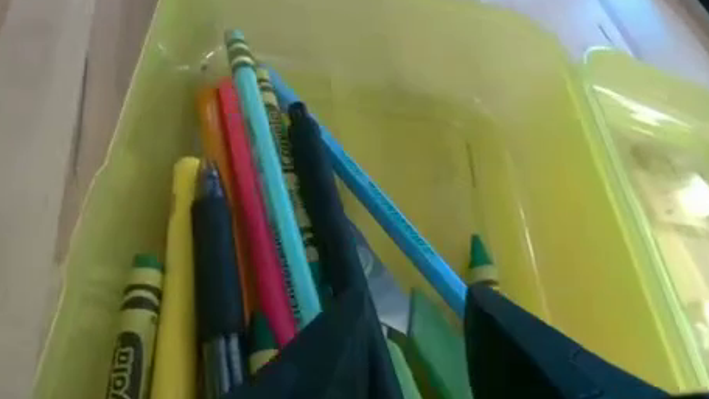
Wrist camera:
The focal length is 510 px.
Which object has the greater depth, the point at (269, 53) or the point at (674, 22)?
the point at (674, 22)
Is the point at (625, 241) less than 6 centimetres away from where the picture was taken?
no
How far away does the point at (136, 246) sit from the point where this was shot?
about 14.1 centimetres
What's the range from the camera to the point at (206, 140)?
about 16.1 centimetres
Depth of the point at (286, 308) from the viewer?
about 12.6 centimetres
Give me the depth of the point at (8, 337).
about 11.9 centimetres
what's the real distance the point at (206, 140) to the point at (269, 53)
about 5.4 centimetres
